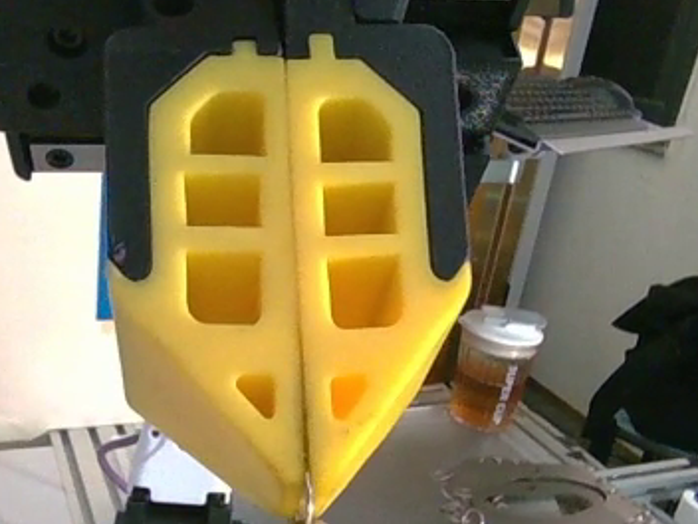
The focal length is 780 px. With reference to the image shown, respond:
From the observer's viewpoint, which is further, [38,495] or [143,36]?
[38,495]

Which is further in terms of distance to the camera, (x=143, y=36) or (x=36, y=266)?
(x=36, y=266)

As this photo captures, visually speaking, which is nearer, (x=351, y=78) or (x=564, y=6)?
(x=351, y=78)

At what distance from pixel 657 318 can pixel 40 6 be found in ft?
6.176

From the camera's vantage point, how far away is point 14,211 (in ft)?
2.261

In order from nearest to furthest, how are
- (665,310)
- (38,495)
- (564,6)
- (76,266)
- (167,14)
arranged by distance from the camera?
(167,14), (564,6), (38,495), (76,266), (665,310)

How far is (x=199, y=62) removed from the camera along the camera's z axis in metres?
0.113

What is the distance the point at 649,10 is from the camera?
8.386ft

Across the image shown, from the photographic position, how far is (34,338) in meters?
0.737

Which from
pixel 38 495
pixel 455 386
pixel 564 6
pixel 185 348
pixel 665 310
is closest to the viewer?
pixel 185 348

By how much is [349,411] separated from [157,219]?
3.6cm

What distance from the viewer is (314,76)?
114 mm

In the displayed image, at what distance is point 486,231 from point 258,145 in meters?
1.088

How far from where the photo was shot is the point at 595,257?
8.749ft

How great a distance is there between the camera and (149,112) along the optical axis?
10.8 cm

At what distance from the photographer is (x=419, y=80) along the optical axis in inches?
4.65

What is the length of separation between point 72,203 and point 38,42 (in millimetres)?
620

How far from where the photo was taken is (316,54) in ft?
0.379

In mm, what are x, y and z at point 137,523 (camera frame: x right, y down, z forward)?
(-129, 160, 457)

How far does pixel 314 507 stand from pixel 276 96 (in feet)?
0.186

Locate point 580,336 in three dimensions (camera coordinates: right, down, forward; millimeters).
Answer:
(768, 254, 2717)

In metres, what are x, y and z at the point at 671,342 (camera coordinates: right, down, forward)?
(0.689, 0.177, 1.761)

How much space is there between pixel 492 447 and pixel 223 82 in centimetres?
84.3
